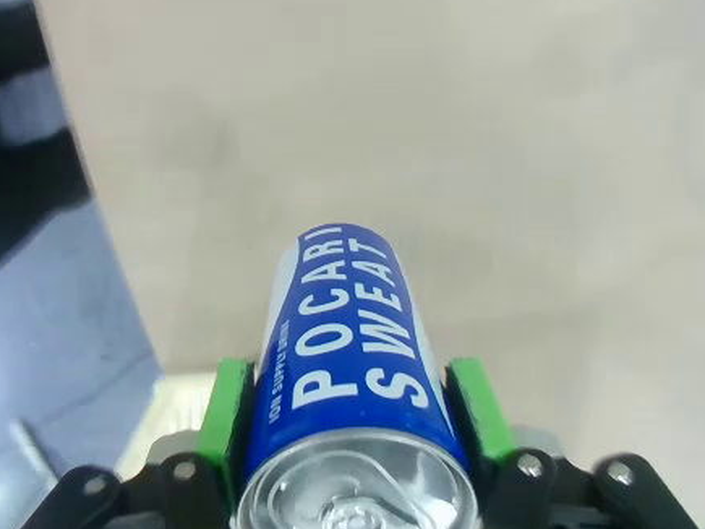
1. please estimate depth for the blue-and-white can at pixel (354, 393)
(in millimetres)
113 millimetres.
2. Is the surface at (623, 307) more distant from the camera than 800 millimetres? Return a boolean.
False
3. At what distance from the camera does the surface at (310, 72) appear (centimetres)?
40.8 centimetres.
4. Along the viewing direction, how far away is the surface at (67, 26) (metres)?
0.395 metres.
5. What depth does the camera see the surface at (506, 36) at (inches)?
15.4 inches.
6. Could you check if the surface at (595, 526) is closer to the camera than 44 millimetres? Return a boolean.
False
